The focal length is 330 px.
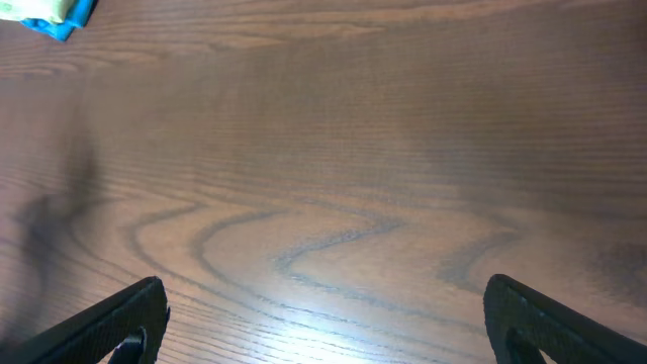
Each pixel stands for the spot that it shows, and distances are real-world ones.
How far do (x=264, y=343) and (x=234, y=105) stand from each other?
236mm

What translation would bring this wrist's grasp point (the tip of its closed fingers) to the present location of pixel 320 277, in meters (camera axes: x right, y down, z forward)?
(0.001, 0.046, 0.180)

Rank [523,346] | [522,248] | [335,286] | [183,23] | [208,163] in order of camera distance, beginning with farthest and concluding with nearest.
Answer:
[183,23]
[208,163]
[335,286]
[522,248]
[523,346]

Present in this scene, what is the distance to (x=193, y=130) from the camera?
1.196 feet

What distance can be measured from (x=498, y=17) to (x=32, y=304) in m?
0.586

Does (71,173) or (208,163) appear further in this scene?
(71,173)

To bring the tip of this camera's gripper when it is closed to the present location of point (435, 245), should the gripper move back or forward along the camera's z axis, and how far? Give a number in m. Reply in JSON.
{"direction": "forward", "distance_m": 0.154}

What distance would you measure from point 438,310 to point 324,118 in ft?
0.617

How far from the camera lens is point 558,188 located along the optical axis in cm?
22.9

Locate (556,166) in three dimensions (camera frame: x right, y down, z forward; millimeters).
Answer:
(169, -10, 232)

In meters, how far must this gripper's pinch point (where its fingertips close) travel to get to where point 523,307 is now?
0.052

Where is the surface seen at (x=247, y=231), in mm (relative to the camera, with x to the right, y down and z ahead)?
(-69, 48, 310)

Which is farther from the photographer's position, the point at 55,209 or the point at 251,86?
the point at 55,209

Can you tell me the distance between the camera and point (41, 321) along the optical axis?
0.380 m

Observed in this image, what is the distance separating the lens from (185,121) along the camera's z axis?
0.372m

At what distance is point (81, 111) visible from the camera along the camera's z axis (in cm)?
44.7

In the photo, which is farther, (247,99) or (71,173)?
(71,173)

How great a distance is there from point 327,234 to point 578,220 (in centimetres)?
18.1

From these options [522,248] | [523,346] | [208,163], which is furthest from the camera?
[208,163]

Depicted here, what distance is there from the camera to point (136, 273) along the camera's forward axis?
346mm

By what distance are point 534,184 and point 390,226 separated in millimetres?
108

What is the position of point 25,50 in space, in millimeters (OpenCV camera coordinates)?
(-491, -217, 542)

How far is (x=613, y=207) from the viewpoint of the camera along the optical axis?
0.215 m

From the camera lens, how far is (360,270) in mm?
265

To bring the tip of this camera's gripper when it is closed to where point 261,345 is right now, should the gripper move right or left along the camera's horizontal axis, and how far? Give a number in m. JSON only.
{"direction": "left", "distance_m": 0.050}

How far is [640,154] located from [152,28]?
0.523m

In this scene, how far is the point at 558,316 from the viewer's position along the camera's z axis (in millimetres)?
68
